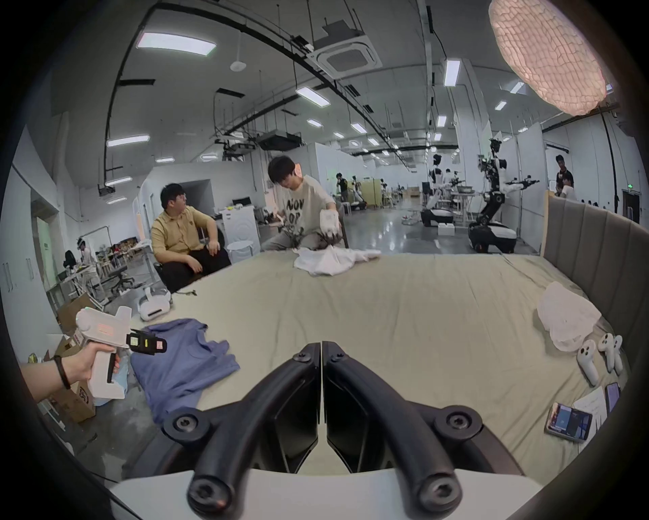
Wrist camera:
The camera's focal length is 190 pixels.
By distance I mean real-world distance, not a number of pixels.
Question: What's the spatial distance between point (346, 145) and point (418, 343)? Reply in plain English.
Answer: Between point (346, 145) and point (418, 343), the distance is 8.18 m.

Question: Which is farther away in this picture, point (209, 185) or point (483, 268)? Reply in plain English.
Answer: Comparing point (483, 268) and point (209, 185), the more distant object is point (209, 185).

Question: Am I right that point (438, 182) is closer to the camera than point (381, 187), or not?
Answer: Yes

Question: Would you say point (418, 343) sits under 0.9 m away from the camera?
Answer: Yes

